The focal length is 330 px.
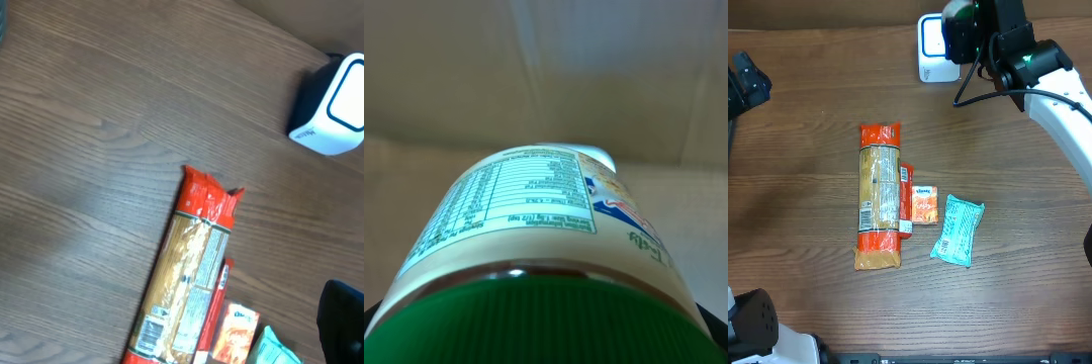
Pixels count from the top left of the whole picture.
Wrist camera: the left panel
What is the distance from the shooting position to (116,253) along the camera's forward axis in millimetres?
418

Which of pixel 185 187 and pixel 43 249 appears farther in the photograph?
pixel 185 187

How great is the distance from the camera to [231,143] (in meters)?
0.492

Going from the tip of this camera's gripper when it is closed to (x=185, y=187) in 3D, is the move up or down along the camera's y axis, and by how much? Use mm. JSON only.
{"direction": "up", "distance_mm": 26}

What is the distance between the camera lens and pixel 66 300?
391mm

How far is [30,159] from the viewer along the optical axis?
0.384 m

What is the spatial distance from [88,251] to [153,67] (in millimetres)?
262

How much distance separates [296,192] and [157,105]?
0.253 meters

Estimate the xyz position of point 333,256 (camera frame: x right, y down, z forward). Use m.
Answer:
(0.237, 0.118, 0.550)

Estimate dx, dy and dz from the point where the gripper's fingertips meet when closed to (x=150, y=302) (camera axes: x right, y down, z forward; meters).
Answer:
(-0.028, 0.118, 0.316)

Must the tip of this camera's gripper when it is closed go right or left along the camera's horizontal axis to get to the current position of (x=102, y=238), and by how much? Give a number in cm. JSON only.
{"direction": "left", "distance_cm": 8.9}

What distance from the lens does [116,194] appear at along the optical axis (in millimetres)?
422

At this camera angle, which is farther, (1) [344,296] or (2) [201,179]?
(2) [201,179]

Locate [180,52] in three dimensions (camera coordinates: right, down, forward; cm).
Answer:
(-0.3, -18.3, 47.0)

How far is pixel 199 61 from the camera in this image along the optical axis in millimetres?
481

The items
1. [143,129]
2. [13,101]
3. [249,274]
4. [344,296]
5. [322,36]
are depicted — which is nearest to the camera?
[344,296]

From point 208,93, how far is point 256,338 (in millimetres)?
360

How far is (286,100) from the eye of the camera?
0.534 metres

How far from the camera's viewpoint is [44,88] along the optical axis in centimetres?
39.5

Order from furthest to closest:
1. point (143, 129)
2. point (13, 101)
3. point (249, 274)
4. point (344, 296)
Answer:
point (249, 274) → point (143, 129) → point (13, 101) → point (344, 296)

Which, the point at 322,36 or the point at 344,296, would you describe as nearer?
the point at 344,296

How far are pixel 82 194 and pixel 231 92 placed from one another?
0.863 feet

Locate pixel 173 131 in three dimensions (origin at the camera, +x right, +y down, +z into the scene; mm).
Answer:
(-13, -71, 458)

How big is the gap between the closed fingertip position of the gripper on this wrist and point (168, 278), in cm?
33.2

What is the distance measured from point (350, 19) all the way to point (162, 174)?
34.6 cm

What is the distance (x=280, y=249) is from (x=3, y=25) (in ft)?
1.546

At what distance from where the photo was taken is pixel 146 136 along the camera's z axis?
442 millimetres
